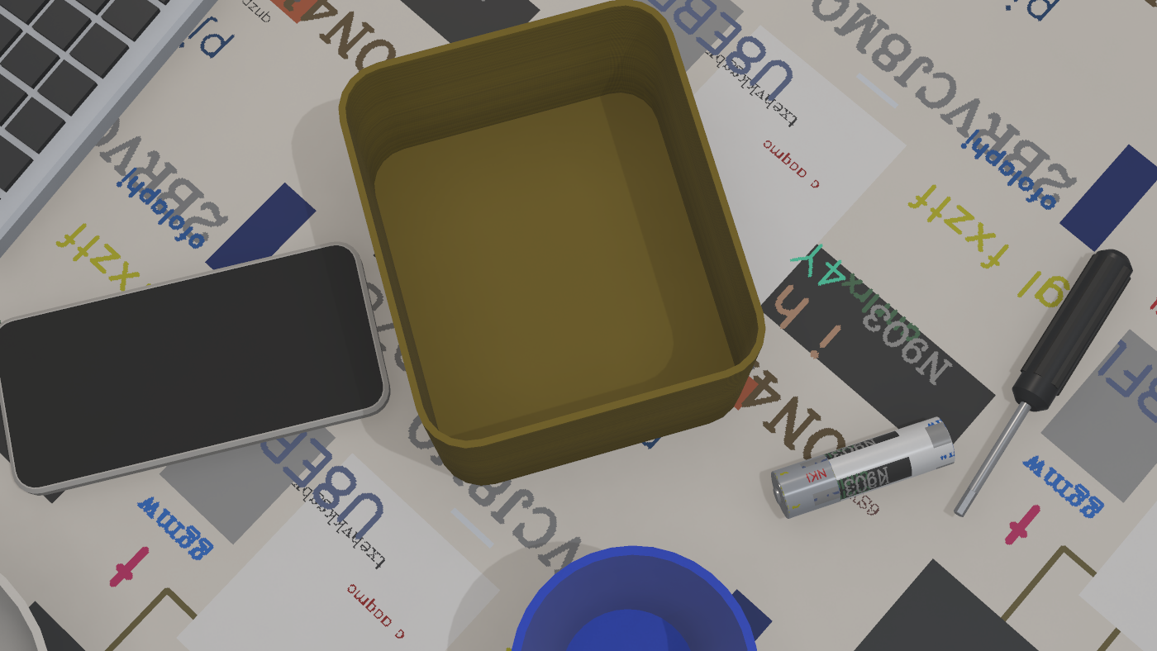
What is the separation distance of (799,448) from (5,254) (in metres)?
0.313

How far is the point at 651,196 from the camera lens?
25.26 inches

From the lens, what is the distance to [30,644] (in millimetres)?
577

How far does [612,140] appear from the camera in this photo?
0.647 meters

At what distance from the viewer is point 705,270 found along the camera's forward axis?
0.633 metres

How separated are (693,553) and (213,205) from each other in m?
0.228

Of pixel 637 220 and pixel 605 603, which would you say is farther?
pixel 637 220

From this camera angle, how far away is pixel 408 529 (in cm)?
61.4

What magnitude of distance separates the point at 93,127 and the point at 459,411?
0.179 meters

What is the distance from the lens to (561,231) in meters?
0.638

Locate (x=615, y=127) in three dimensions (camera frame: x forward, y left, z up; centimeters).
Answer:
(64.8, -1.4, 7.7)

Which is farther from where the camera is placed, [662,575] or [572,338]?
[572,338]

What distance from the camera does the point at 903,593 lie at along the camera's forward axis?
60.8cm

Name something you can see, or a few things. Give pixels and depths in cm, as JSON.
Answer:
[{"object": "phone", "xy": [189, 368], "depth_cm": 62.1}, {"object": "screwdriver", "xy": [1059, 350], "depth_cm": 61.3}]

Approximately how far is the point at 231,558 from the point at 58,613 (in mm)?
66

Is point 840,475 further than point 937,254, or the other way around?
point 937,254

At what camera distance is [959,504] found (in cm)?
60.6

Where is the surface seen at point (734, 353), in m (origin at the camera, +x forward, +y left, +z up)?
(0.618, -0.058, -0.010)
